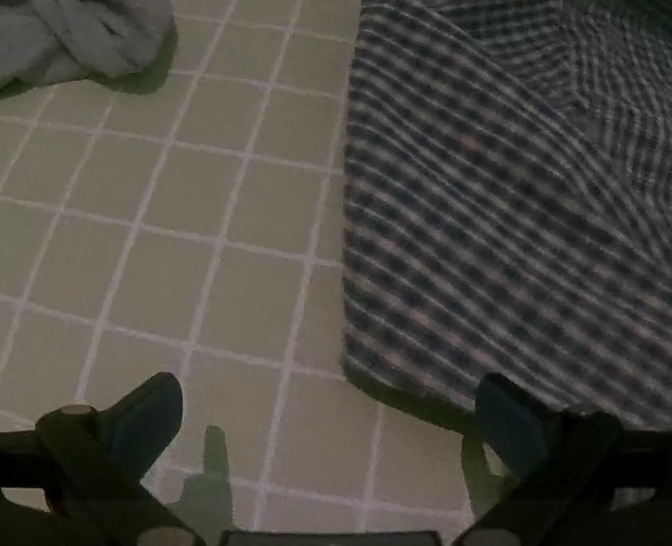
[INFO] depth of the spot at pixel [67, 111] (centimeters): 24
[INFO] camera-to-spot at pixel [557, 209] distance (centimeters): 23
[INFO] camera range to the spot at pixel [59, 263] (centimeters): 21
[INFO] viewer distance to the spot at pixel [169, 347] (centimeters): 20
